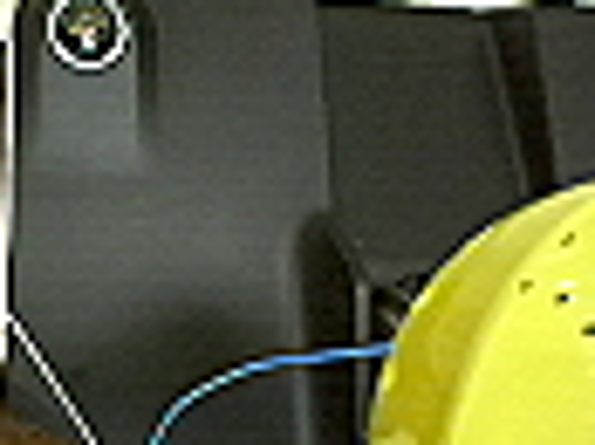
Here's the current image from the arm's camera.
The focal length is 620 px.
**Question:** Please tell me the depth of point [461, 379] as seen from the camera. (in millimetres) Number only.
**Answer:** 127

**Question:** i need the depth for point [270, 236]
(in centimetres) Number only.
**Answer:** 44.6

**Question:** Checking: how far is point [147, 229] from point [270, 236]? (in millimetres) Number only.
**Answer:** 88

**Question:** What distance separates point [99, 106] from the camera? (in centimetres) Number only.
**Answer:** 42.8

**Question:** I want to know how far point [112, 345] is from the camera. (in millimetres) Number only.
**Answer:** 404

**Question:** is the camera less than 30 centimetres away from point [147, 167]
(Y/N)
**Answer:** N

